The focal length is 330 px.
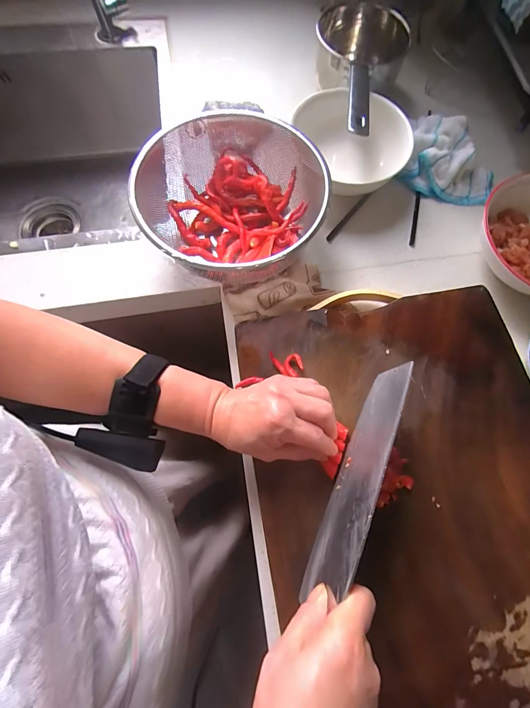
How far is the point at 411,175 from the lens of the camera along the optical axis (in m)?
0.45

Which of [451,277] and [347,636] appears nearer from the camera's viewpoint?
[347,636]

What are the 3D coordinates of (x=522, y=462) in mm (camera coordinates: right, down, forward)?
(264, 110, 318)

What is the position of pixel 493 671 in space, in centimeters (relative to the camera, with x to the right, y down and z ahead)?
(20.4, 27.9, 28.4)

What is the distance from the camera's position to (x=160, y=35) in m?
0.54

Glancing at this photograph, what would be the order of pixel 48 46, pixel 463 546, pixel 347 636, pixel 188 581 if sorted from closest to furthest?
pixel 347 636, pixel 463 546, pixel 188 581, pixel 48 46

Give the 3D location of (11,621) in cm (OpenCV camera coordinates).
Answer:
(-10.9, 11.7, 16.3)

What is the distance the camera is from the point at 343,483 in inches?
11.57

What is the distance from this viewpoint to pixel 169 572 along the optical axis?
0.31 m

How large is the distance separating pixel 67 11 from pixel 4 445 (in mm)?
705

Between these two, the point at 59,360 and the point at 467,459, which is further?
the point at 467,459

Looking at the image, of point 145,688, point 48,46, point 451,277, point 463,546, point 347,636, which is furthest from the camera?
point 48,46

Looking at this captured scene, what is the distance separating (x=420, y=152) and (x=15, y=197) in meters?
0.73

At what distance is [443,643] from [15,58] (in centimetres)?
92.5

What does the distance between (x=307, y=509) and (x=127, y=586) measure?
0.515 feet

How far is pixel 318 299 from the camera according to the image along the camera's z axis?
15.70 inches

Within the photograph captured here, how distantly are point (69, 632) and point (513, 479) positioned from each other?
14.57 inches

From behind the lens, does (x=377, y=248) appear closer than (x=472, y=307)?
No

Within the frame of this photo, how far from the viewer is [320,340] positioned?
36.6cm

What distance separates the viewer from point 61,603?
191mm

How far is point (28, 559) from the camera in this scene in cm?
18.0

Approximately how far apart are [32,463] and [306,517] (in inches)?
9.01

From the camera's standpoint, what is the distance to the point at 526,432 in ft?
1.08
